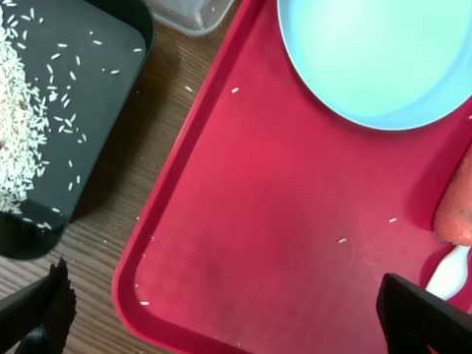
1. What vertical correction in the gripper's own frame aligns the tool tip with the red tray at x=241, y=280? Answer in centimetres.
12.2 cm down
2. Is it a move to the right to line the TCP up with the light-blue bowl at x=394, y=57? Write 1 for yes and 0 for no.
1
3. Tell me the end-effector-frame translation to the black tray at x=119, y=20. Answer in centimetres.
7.6 cm to the left, 7.4 cm up, 18.5 cm forward
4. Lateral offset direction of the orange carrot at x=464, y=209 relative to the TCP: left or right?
right
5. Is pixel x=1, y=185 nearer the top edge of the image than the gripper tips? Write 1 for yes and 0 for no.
1
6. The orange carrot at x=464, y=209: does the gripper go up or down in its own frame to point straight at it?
down
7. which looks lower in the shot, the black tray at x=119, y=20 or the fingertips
the fingertips
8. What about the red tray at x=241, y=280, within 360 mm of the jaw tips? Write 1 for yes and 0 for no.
1
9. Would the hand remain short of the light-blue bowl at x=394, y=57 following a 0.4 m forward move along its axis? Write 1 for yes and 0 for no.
0
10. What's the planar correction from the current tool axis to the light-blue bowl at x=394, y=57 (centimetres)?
13.8 cm to the right, 4.7 cm up
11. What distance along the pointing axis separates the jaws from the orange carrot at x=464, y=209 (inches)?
5.7 in
